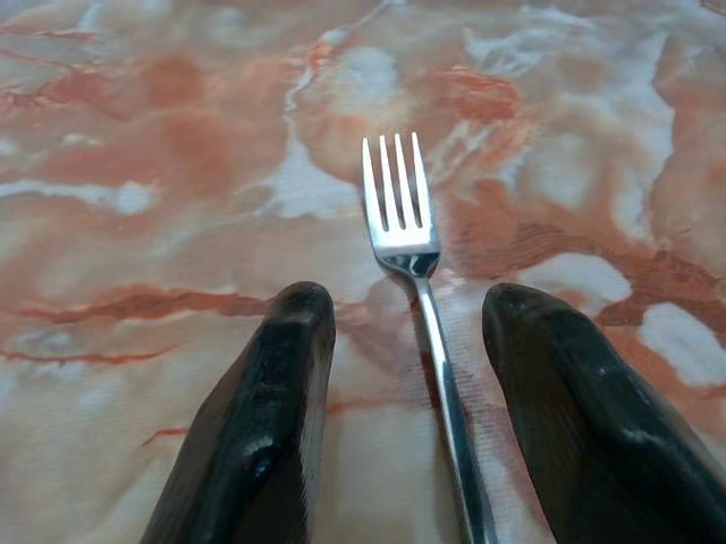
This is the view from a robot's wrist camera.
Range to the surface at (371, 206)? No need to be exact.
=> It's roughly 0.16 m from the lens.
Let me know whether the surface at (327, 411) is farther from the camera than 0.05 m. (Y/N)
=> Y.
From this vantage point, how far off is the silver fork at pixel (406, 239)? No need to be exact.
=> About 0.15 m from the camera.
